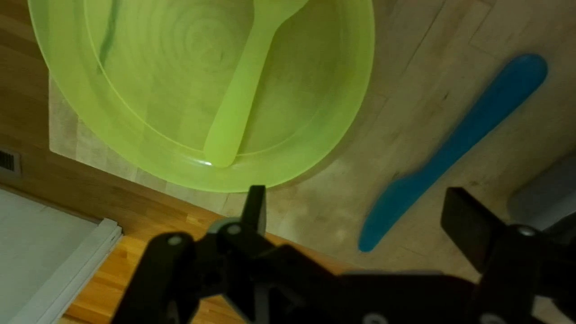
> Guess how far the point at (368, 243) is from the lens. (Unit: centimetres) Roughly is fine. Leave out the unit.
26
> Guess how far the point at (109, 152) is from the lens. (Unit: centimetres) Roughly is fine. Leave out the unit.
24
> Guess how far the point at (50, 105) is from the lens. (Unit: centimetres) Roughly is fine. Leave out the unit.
23
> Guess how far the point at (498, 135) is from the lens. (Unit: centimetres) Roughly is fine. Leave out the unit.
20
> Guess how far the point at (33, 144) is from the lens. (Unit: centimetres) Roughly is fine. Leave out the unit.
137
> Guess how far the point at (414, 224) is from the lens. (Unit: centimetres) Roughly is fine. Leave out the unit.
25
